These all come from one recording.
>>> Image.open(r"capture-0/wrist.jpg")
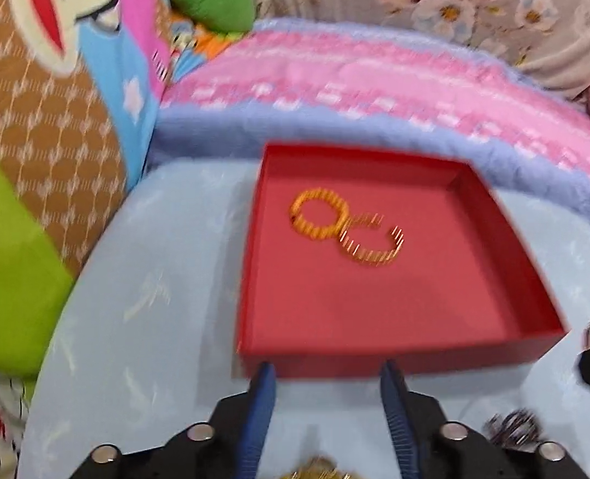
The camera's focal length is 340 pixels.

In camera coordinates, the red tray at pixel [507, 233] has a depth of 27.7 cm.
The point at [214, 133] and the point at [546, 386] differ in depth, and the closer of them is the point at [546, 386].
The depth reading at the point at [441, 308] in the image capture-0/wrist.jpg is 25.7 cm.
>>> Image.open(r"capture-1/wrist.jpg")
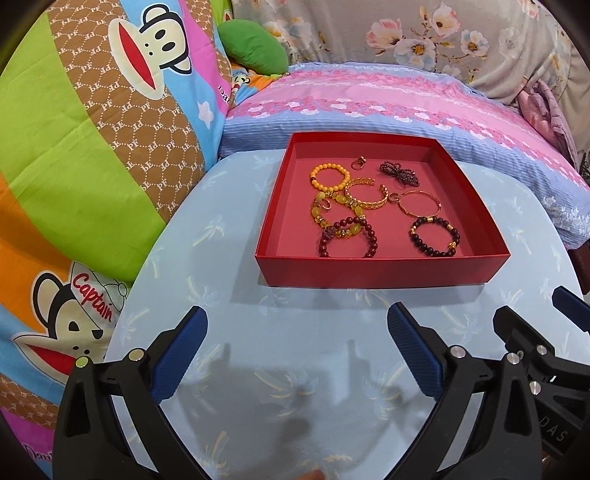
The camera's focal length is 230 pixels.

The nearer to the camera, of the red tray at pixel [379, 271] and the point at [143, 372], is the point at [143, 372].
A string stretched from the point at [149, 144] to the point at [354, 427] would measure 39.9 cm.
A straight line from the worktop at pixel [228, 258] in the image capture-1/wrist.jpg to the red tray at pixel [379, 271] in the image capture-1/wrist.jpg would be 15.7 cm long.
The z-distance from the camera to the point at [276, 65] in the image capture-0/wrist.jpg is 59.8 cm.
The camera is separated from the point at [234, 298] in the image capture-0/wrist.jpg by 26.2 cm.
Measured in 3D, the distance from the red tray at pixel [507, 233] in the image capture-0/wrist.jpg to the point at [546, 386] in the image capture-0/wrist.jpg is 15.0 cm.
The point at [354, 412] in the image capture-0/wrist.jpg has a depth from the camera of 19.7 cm.
